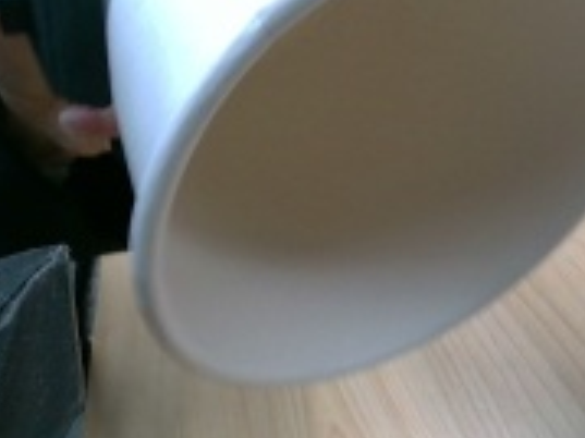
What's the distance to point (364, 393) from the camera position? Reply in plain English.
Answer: The camera is separated from point (364, 393) by 35.3 cm.
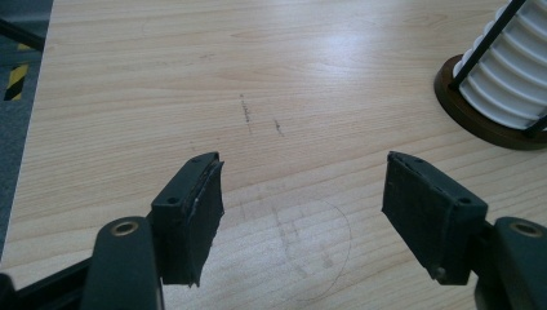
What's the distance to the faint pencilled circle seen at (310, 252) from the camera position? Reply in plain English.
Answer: The camera is separated from the faint pencilled circle seen at (310, 252) by 16.2 cm.
